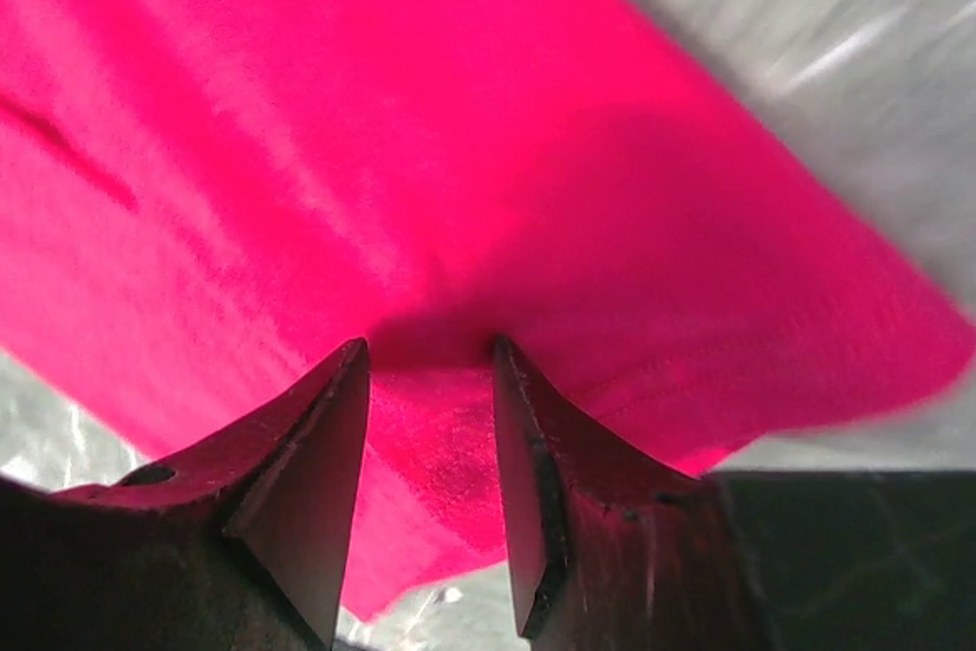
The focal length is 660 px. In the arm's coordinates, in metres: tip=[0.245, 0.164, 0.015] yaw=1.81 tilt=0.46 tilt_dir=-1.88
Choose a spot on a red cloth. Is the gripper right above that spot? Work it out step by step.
Red cloth: at (235, 124)
Spot straight below the gripper: (429, 354)
Error right in the image ≈ -0.041 m
Error up in the image ≈ 0.049 m
Image right, in the arm's axes = (cos(yaw), sin(yaw)) = (cos(1.81), sin(1.81)) = (-0.237, 0.972)
Image up, in the arm's axes = (-sin(yaw), cos(yaw)) = (-0.972, -0.237)
Move = error right × image right + error up × image up = -0.041 × (-0.237, 0.972) + 0.049 × (-0.972, -0.237) = (-0.038, -0.051) m
New position = tip + move = (0.245, 0.164) + (-0.038, -0.051) = (0.207, 0.113) m
Length of the move = √((-0.038)² + (-0.051)²) = 0.064 m
Lined up (within 0.02 m)? 0.064 ≥ 0.02, so no
